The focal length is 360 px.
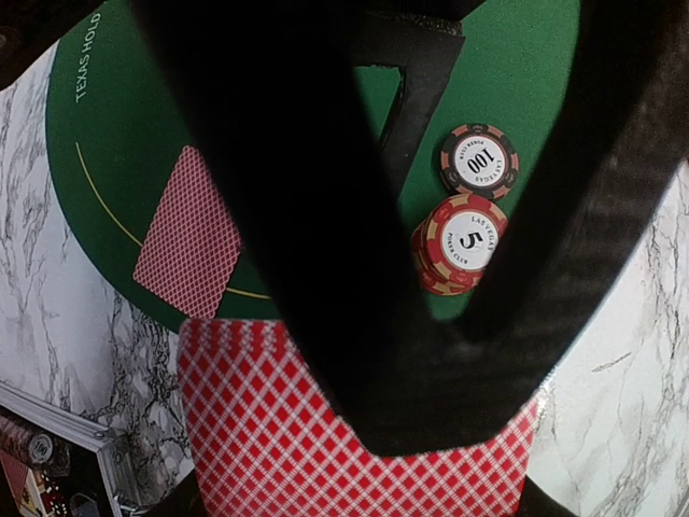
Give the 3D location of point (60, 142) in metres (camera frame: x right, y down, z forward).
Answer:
(-0.224, -0.095, 0.207)

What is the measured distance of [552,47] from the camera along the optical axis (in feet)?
0.537

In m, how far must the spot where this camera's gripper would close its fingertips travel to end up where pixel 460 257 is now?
0.096

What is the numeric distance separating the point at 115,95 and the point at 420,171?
21.4 centimetres

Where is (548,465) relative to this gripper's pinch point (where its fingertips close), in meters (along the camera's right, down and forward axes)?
(0.116, 0.065, 0.078)

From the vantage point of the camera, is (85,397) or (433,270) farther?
(85,397)

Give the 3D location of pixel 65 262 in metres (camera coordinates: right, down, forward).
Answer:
(-0.209, -0.003, 0.209)

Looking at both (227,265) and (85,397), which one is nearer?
(227,265)

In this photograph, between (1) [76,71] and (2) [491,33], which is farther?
(1) [76,71]

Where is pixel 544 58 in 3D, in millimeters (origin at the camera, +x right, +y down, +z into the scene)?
(110, -119, 165)

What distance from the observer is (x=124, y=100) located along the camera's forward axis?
0.649ft

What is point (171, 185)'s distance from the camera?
0.193 m

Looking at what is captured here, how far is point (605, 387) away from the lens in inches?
6.56

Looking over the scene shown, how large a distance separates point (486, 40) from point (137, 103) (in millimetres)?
221

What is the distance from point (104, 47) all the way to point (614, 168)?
31.9 centimetres

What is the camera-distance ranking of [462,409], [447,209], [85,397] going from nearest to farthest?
[462,409], [447,209], [85,397]

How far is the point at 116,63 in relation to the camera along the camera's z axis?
0.199 meters

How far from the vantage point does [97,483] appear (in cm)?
17.5

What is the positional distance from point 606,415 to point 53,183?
1.349 feet

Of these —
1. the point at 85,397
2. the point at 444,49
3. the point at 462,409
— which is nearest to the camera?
the point at 462,409

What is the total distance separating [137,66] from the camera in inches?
7.73

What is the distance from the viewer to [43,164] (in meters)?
0.212

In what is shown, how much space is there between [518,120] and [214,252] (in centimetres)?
17.9

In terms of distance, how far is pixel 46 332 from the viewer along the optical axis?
0.702ft

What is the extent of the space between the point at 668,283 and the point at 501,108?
14.5 centimetres

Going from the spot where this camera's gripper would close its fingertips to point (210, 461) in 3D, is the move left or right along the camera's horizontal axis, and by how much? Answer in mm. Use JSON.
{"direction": "left", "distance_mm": 27}

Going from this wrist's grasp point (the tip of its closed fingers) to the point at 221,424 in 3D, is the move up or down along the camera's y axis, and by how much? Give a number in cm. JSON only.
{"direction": "up", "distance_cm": 2.5}
